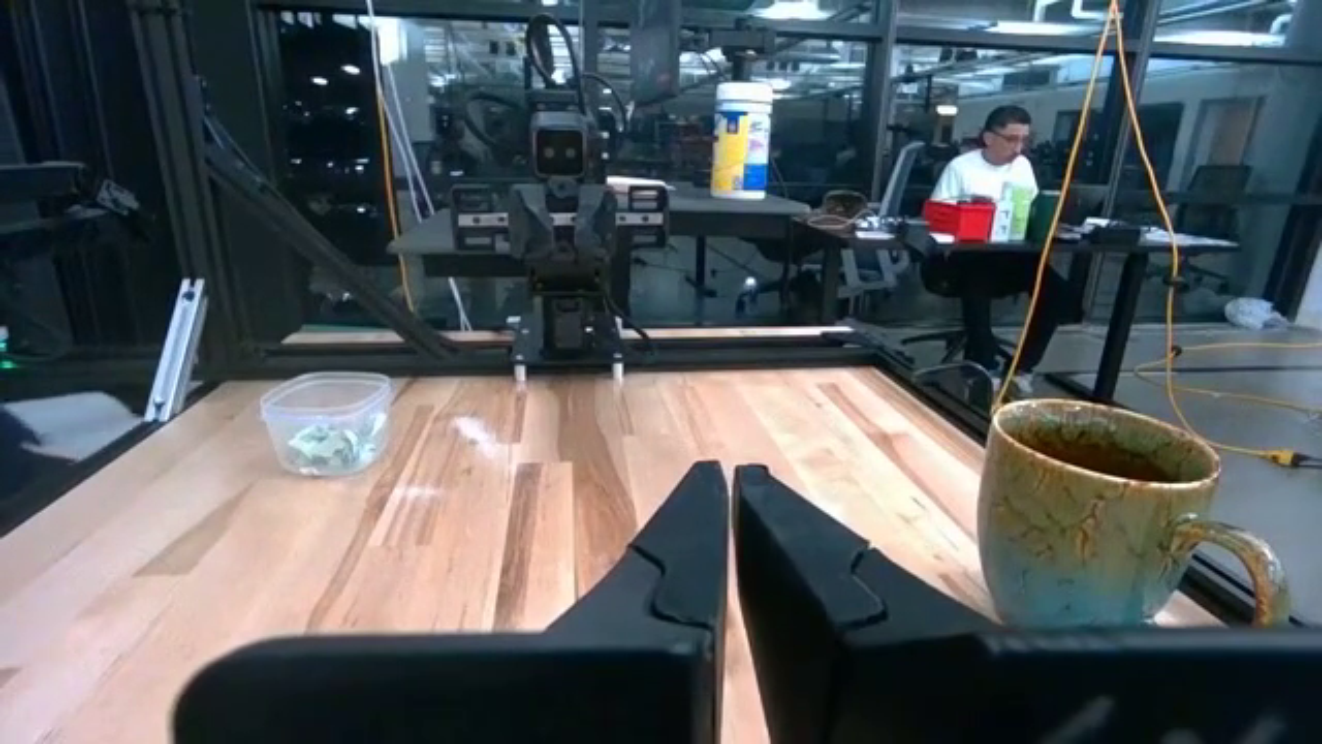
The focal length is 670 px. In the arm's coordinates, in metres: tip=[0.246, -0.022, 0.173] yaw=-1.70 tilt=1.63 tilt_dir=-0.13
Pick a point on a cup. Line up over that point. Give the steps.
Cup: pixel (1099, 478)
Spot straight below the gripper: below the image
Error right in the image ≈ 0.182 m
Error up in the image ≈ 0.171 m
Image right, in the arm's axes = (cos(yaw), sin(yaw)) = (cos(-1.70), sin(-1.70)) = (-0.129, -0.992)
Image up, in the arm's axes = (-sin(yaw), cos(yaw)) = (0.992, -0.129)
Move = error right × image right + error up × image up = 0.182 × (-0.129, -0.992) + 0.171 × (0.992, -0.129) = (0.146, -0.203) m
Goal = tip + move = (0.246, -0.022) + (0.146, -0.203) = (0.392, -0.225) m
Length of the move = √(0.146² + (-0.203)²) = 0.250 m
Lined up to begin with (within 0.02 m)? 0.250 ≥ 0.02, so no
